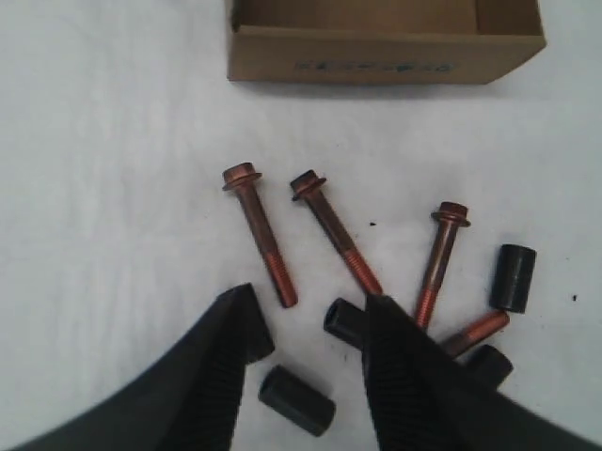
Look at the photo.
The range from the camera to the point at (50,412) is 0.174 m.
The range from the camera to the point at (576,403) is 0.221 m.
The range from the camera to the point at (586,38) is 0.267 m.
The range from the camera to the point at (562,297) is 0.231 m.
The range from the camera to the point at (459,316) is 0.218 m.
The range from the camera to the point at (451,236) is 0.214 m.
